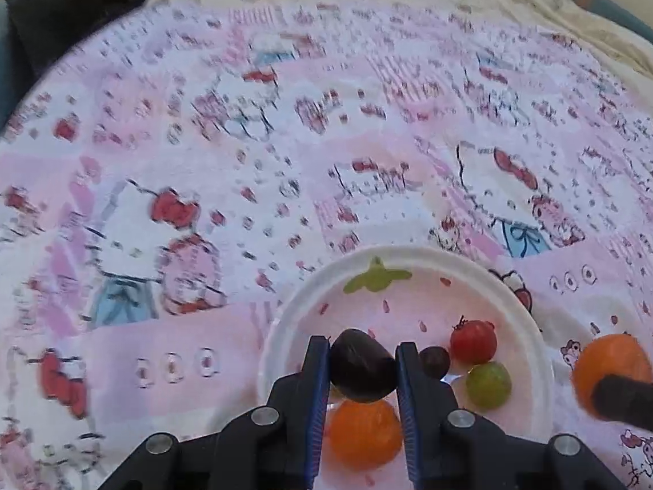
Query: is the dark plum located at (361, 364) thinner than 5 cm across
Result: yes
Query: Checking: how far is the dark plum located at (361, 364) from my camera right now (centimetres)? Roughly is fine.
Result: around 11 cm
Query: In this picture, how far from the camera is the white plate located at (519, 307) (centimetres)? Roughly is fine.
Result: around 24 cm
